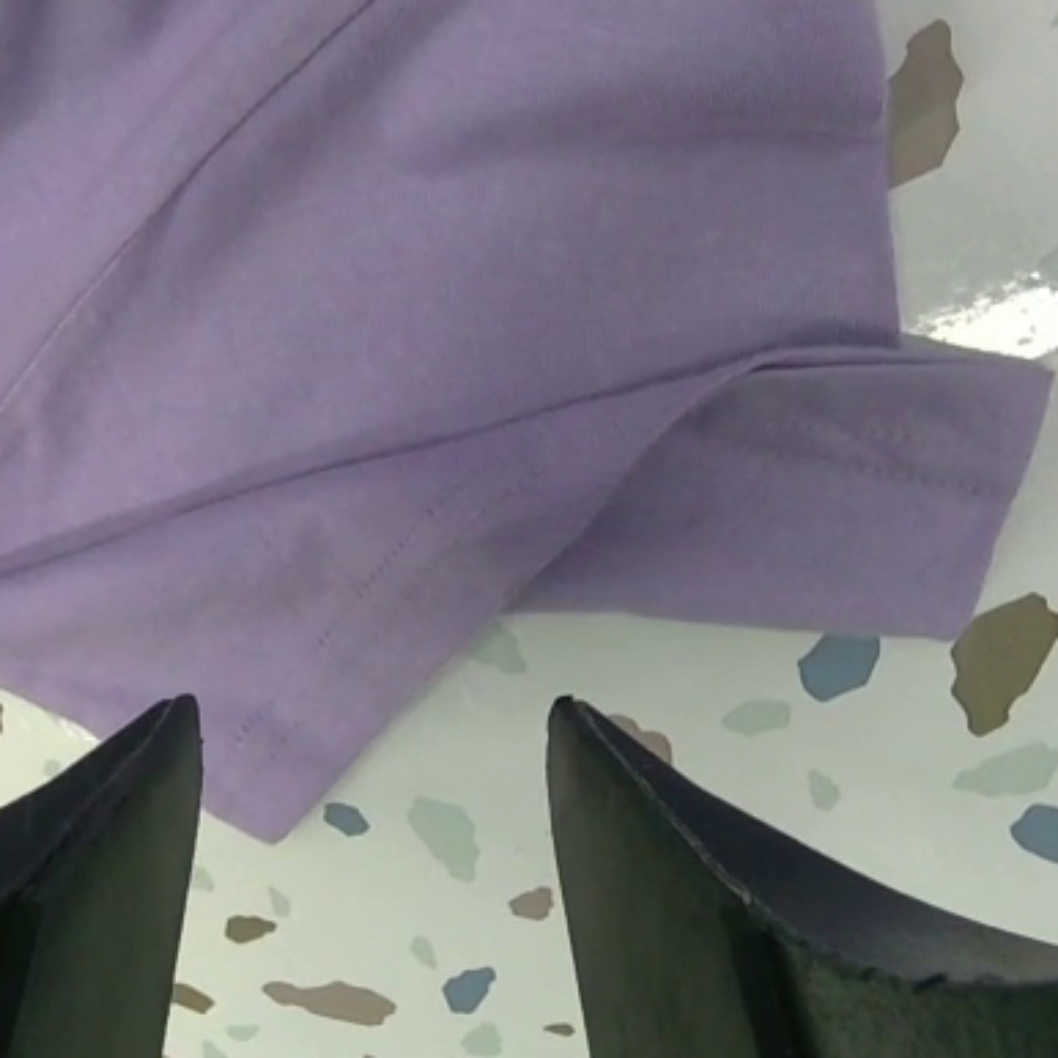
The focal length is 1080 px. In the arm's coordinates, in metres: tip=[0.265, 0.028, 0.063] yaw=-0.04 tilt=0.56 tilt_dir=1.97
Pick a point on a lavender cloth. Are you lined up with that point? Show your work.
Lavender cloth: pixel (94, 313)
Spot straight below the gripper: (451, 585)
Error right in the picture ≈ -0.066 m
Error up in the picture ≈ 0.046 m
Picture right, in the arm's axes = (cos(yaw), sin(yaw)) = (cos(-0.04), sin(-0.04)) = (0.999, -0.040)
Picture up, in the arm's axes = (-sin(yaw), cos(yaw)) = (0.040, 0.999)
Move = error right · picture right + error up · picture up = -0.066 · (0.999, -0.040) + 0.046 · (0.040, 0.999) = (-0.064, 0.049) m
New position = tip + move = (0.265, 0.028) + (-0.064, 0.049) = (0.201, 0.077) m
Distance to move = √((-0.064)² + 0.049²) = 0.081 m
Lined up (within 0.02 m)? 0.081 ≥ 0.02, so no
